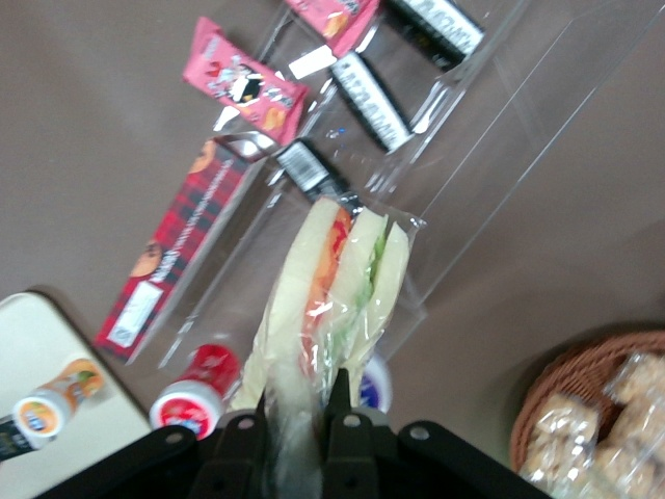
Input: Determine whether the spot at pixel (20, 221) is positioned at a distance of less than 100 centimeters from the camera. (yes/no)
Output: yes
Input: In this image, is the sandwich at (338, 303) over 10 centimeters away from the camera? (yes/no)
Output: yes
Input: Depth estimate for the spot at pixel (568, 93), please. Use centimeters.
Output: 40.6
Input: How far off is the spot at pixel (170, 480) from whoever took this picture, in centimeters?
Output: 9.7
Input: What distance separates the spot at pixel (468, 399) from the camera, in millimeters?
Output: 513
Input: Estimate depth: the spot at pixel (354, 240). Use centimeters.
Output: 16.8
